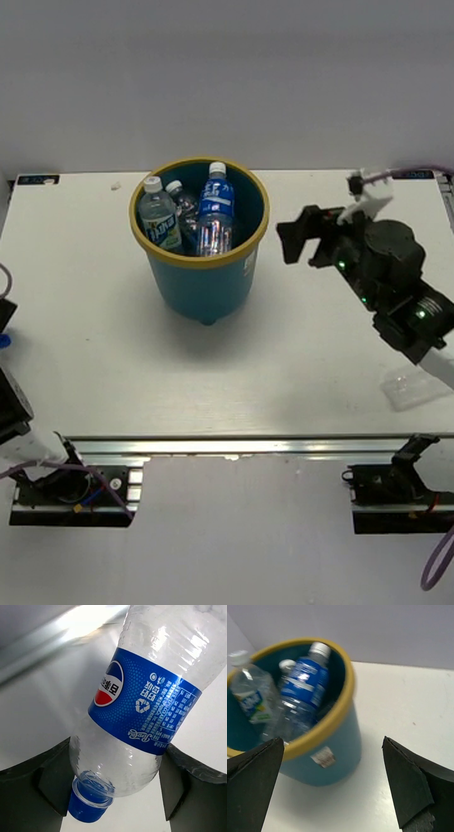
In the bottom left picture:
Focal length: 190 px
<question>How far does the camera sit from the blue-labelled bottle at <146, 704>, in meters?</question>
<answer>It's roughly 0.097 m from the lens.</answer>
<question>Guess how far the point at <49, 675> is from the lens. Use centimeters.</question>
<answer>It's 16.4 cm away.</answer>
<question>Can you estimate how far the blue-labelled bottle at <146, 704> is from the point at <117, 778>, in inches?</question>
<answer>That's roughly 1.8 in.</answer>
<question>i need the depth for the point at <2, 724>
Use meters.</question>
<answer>Close to 0.168 m.</answer>
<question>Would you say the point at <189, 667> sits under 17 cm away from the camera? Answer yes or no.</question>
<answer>yes</answer>
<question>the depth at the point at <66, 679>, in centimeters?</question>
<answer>I'd estimate 16.7 cm.</answer>
